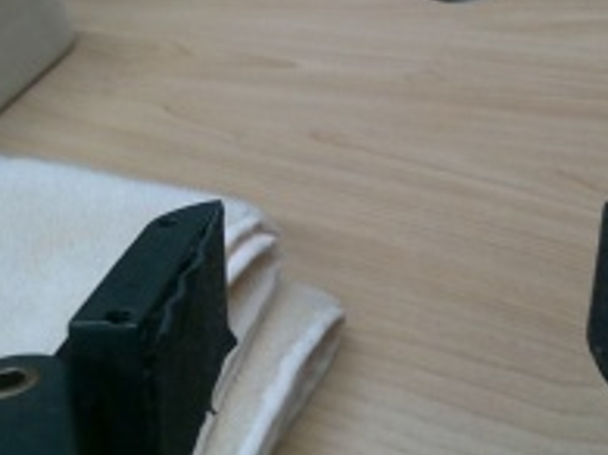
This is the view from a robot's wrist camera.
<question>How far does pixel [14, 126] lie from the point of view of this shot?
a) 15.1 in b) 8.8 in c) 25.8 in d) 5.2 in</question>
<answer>a</answer>
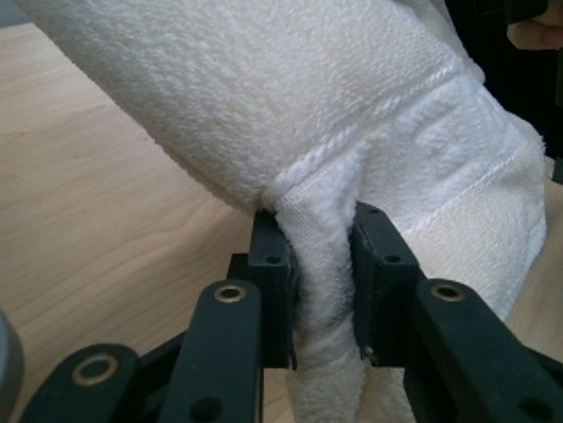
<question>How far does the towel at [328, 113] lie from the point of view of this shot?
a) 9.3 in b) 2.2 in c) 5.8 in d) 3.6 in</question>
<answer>d</answer>
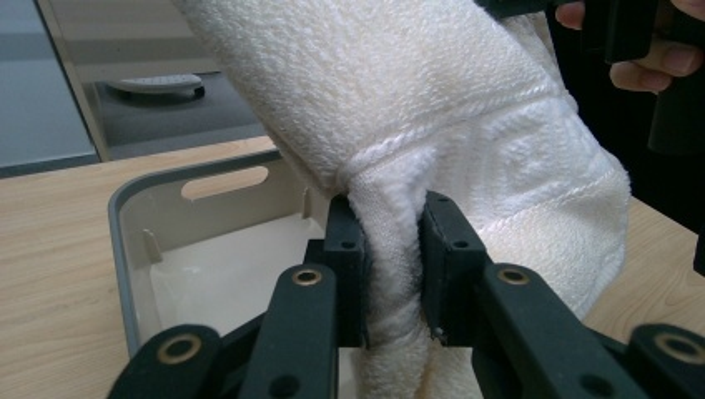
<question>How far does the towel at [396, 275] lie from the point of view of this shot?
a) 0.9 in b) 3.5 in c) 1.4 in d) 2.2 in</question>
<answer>b</answer>
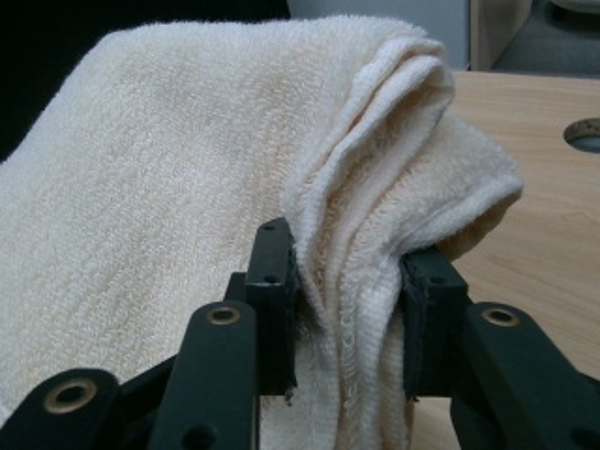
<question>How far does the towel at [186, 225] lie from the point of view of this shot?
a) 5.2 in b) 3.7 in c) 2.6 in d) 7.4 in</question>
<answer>b</answer>
